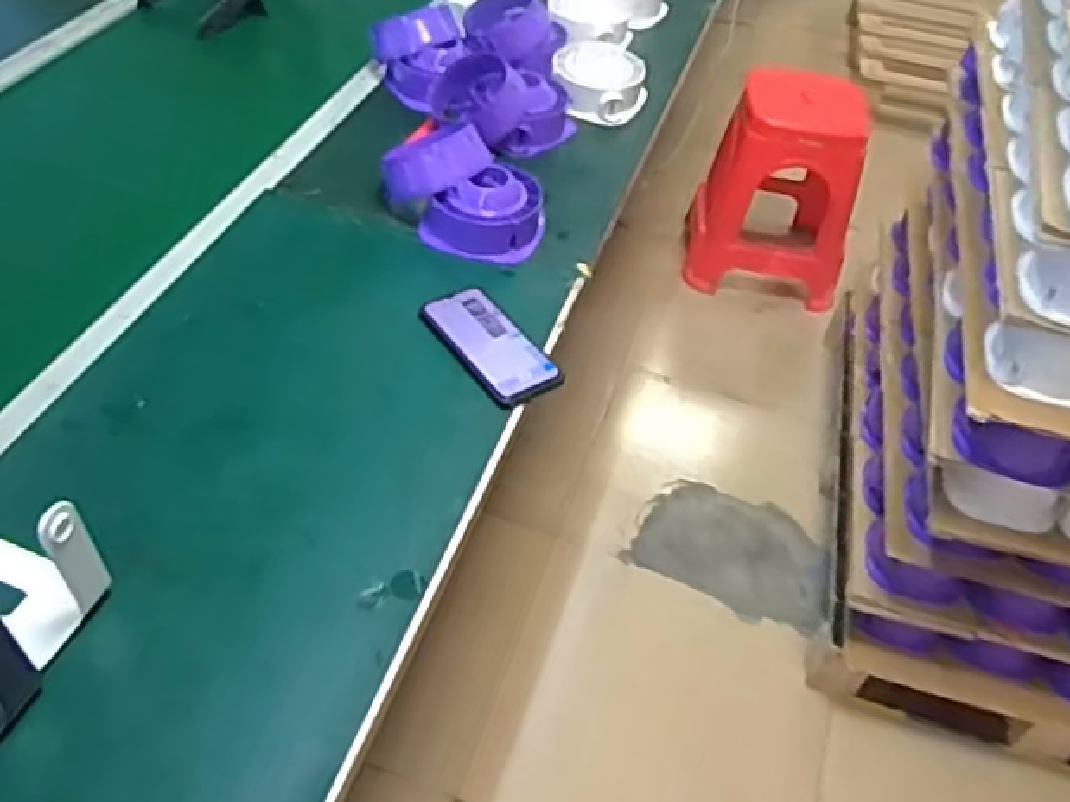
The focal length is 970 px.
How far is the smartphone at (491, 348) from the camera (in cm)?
98.2
